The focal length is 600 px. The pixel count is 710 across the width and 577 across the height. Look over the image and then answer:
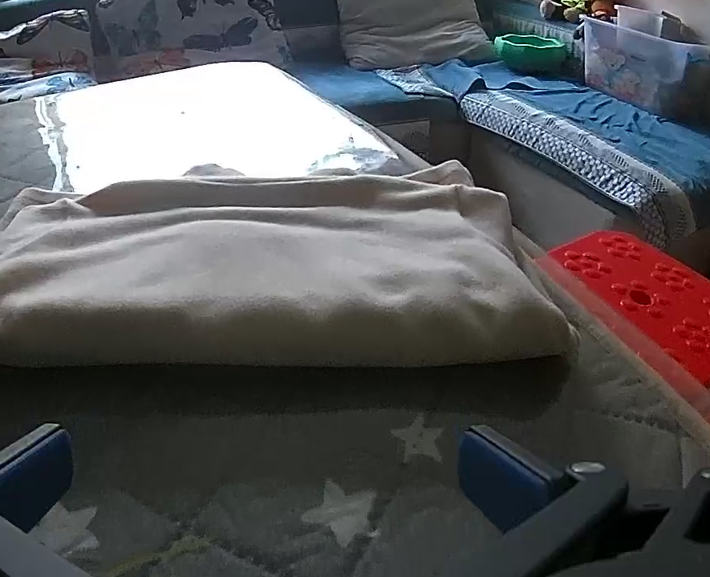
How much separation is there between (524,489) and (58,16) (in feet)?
6.834

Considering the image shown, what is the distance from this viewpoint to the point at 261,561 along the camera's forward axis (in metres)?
0.155

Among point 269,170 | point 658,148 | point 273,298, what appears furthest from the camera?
point 658,148

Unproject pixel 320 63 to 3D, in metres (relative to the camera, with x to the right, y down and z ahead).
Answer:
(-0.108, -0.811, 2.040)

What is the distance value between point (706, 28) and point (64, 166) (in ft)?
6.453

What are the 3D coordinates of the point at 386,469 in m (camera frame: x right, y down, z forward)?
(0.011, 0.059, 0.188)

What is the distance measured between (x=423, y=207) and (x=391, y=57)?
6.222ft

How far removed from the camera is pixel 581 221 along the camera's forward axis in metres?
1.428

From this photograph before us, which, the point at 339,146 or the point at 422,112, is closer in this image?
the point at 339,146

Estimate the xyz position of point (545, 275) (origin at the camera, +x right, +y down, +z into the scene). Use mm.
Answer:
(97, -6, 291)

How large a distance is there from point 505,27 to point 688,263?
4.493 feet

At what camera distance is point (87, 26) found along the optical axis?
172.0 cm

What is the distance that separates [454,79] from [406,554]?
184.0cm

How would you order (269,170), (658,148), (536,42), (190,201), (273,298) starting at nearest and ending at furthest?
(273,298) → (190,201) → (269,170) → (658,148) → (536,42)

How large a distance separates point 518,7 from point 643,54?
30.53 inches

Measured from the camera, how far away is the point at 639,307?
2.018ft

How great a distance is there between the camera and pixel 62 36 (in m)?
1.674

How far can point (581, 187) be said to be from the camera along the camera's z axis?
1393mm

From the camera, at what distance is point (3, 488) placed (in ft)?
0.286

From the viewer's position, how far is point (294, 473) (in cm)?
18.5

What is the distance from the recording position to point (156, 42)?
1799 millimetres

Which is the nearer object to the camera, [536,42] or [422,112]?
[422,112]

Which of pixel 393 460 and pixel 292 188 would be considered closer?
pixel 393 460
